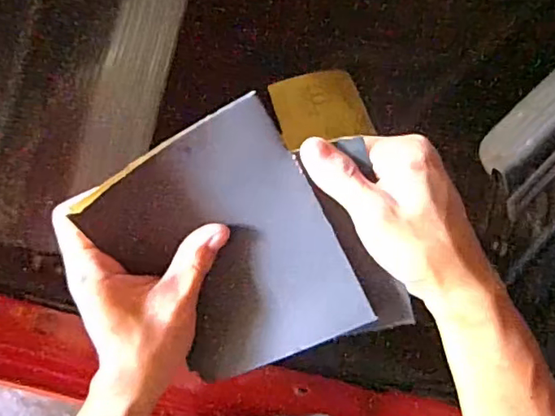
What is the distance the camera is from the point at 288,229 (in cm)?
31.5

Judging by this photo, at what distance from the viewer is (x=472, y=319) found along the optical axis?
0.293 meters

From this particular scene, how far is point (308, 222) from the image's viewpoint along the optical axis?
1.024 feet

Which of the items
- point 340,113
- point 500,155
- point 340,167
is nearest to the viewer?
point 340,167

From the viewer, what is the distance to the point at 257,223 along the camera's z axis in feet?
1.038

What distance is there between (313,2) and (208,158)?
2.385 feet

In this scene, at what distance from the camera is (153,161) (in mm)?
296

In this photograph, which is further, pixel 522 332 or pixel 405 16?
pixel 405 16

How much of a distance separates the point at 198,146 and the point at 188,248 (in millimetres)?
55

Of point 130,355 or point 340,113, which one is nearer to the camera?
point 130,355

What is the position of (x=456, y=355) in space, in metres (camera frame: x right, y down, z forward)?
(0.103, 0.085, 0.324)

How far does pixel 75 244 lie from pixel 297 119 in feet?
2.040

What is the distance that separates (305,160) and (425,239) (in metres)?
0.073

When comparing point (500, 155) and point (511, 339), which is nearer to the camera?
point (511, 339)

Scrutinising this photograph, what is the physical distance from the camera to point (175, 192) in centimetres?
30.6

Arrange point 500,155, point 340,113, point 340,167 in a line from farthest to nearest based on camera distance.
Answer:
point 340,113 → point 500,155 → point 340,167

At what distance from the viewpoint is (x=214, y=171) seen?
306 mm

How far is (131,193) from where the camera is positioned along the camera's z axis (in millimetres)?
297

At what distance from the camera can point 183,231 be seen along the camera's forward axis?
31.2 centimetres

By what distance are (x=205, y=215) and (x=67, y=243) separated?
7.2cm

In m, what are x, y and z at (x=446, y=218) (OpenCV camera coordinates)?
(0.085, 0.005, 0.282)

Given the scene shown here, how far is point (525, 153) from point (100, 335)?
23.89 inches

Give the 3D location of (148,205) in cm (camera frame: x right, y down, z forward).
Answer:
(-6.8, -0.1, 30.3)
